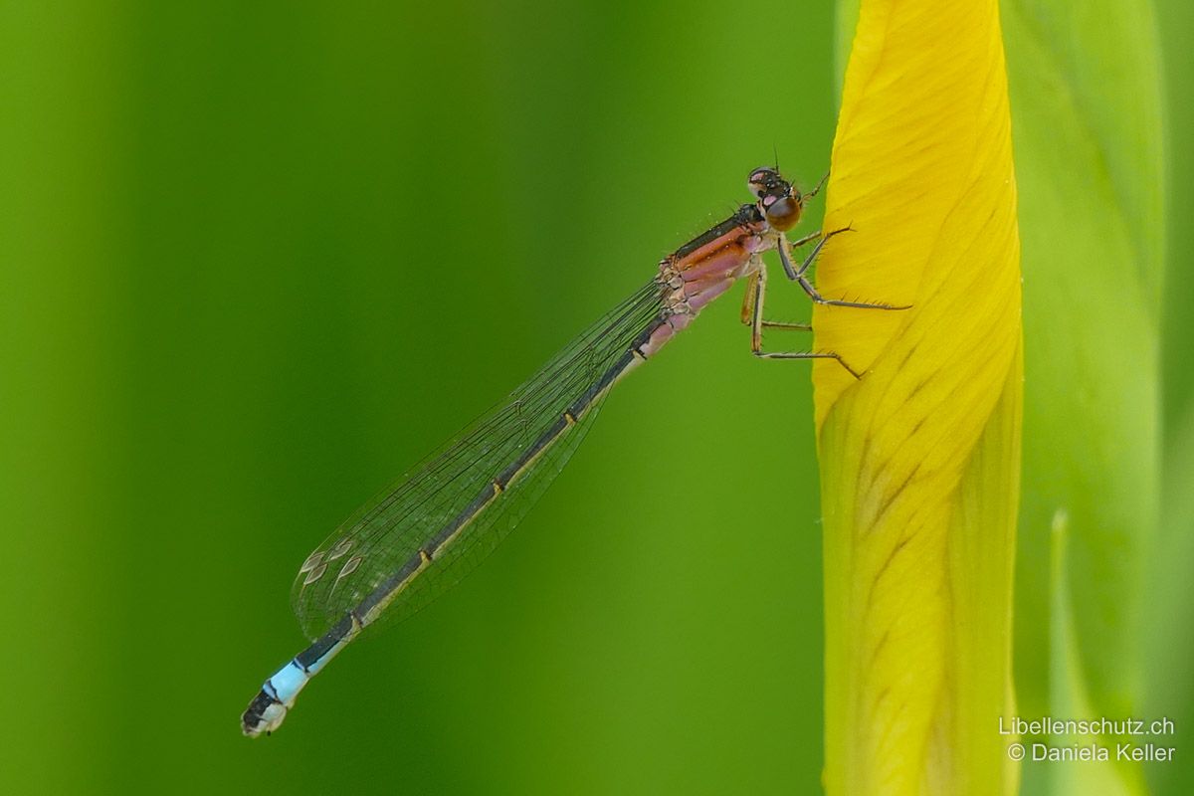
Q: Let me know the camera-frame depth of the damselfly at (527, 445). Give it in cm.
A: 8.0 cm
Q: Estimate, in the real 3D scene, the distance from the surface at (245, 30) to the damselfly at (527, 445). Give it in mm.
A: 31 mm
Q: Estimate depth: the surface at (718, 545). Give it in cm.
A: 5.5 cm
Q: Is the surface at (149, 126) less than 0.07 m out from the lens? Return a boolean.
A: True
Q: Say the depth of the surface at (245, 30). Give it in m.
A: 0.053 m
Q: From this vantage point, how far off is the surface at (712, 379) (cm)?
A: 5.7 cm
